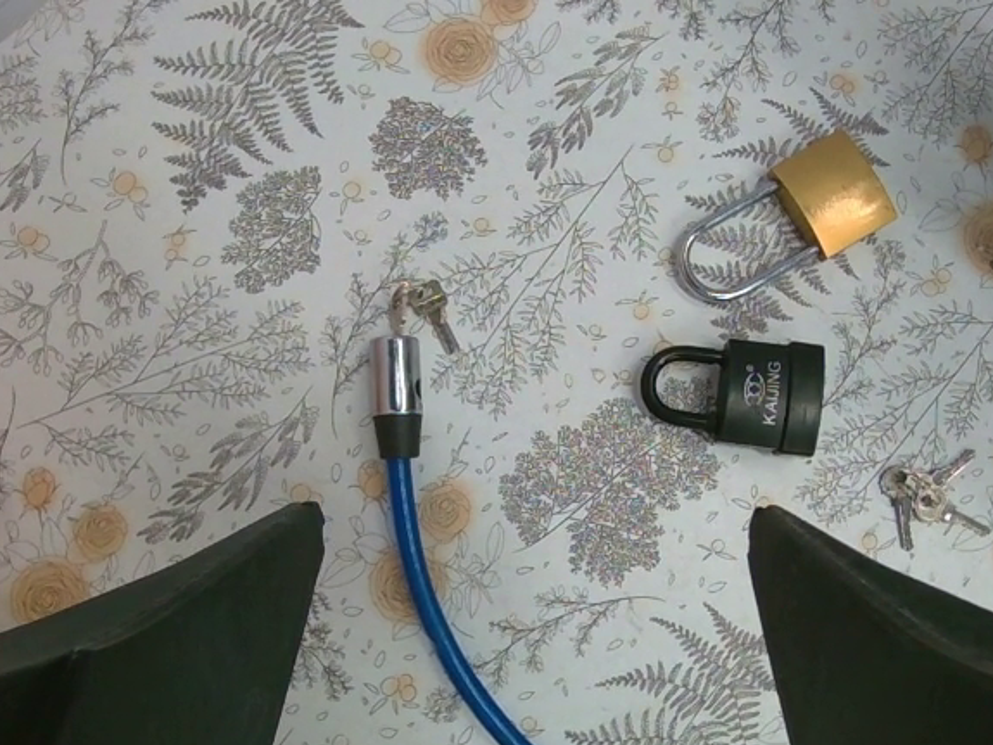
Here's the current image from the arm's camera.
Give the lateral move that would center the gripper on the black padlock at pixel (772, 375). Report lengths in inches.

Just about 4 in to the right.

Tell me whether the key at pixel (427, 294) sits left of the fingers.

yes

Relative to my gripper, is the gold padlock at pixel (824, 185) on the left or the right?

The gold padlock at pixel (824, 185)? right.

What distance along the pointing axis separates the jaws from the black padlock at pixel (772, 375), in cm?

Something like 17 cm.

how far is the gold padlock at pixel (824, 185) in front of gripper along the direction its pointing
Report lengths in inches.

10 in ahead.

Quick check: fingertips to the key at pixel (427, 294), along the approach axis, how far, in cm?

About 22 cm along the axis.

